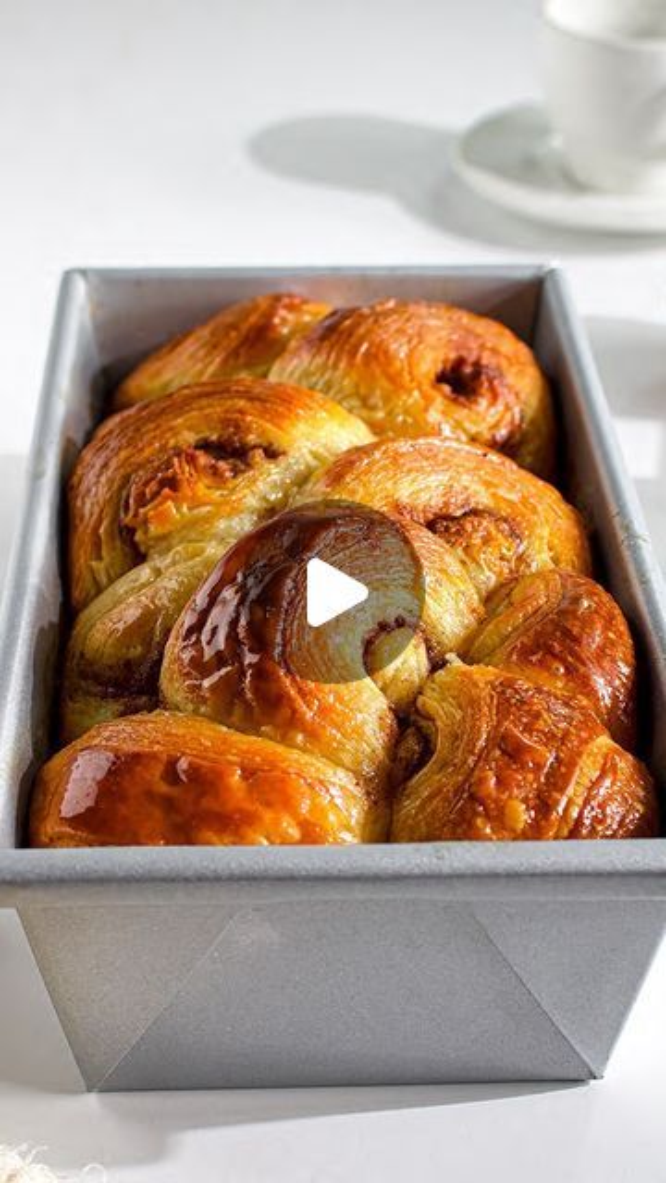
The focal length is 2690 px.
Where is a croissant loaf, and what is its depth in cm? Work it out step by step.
Position in the image: (363, 688)
Edge pixels: (74, 483), (635, 727)
Size in pixels = √((635 - 74)² + (727 - 483)²) = 612 px
Real size ≈ 11.5 cm
Depth = focal length × real size / size in pixels = 2690 × 11.5 / 612 = 50.5 cm
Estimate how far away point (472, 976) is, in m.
0.465
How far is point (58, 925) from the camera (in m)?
0.455
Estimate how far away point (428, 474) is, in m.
0.538
